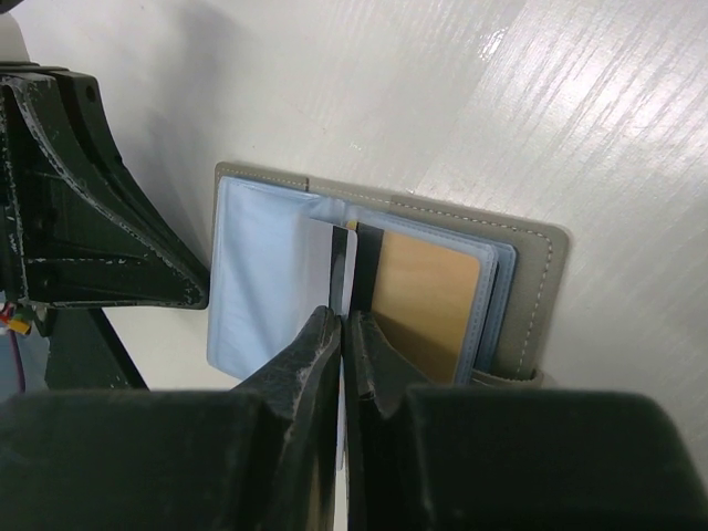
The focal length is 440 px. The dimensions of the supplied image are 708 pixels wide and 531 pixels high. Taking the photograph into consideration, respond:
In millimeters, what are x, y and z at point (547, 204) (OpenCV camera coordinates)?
(57, -17, 125)

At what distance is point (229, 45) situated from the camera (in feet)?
0.668

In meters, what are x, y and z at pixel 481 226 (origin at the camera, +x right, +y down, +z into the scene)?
(0.041, -0.011, 0.137)

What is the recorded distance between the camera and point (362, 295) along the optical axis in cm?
14.7

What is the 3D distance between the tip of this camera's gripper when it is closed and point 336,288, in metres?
0.010

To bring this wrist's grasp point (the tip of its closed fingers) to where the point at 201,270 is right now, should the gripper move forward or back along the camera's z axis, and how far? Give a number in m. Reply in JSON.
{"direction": "forward", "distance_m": 0.070}

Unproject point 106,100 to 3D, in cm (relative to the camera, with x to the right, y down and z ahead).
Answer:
(-16.1, -10.7, 28.4)

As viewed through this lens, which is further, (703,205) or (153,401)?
(703,205)

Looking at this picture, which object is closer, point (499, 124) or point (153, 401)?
point (153, 401)

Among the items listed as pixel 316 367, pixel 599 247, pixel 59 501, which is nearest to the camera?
pixel 59 501

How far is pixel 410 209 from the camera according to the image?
0.153 metres

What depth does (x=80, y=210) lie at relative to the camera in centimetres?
19.2

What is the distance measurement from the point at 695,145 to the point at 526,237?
4.5 cm

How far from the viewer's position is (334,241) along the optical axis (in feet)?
0.504

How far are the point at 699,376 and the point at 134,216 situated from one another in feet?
0.702

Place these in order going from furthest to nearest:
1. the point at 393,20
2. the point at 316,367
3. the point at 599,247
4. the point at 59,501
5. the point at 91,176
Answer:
the point at 91,176 → the point at 393,20 → the point at 599,247 → the point at 316,367 → the point at 59,501

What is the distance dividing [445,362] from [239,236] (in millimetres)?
109

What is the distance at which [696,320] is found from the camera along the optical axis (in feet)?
0.348

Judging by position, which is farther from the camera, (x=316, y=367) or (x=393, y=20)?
(x=393, y=20)

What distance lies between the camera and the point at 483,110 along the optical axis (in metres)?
0.133

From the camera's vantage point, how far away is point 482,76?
0.435 feet

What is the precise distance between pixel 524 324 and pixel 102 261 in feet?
0.608

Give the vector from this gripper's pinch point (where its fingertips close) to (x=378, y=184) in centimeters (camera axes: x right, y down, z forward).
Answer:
(1.3, -4.7, 1.0)

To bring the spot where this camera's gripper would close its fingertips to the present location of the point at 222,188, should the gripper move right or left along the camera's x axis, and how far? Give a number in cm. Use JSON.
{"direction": "left", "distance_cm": 5.5}

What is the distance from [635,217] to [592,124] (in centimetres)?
2.7

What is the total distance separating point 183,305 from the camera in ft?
0.716

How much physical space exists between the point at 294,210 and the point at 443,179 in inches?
2.42
